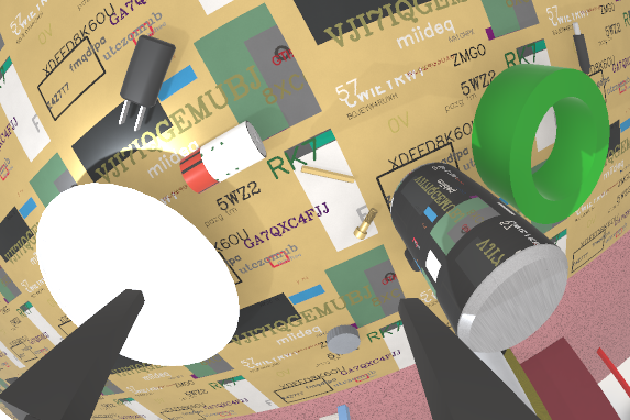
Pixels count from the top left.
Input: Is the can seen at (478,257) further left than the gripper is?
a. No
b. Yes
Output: a. No
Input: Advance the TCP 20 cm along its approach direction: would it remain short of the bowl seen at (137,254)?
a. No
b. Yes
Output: a. No
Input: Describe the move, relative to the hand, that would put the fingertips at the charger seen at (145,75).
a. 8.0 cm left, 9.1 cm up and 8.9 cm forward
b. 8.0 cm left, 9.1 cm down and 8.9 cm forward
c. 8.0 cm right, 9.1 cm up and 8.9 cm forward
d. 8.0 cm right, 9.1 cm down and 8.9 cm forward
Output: a. 8.0 cm left, 9.1 cm up and 8.9 cm forward
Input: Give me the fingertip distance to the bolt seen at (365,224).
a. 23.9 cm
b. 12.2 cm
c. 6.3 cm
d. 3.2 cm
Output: b. 12.2 cm
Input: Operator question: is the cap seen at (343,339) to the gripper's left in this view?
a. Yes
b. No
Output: b. No
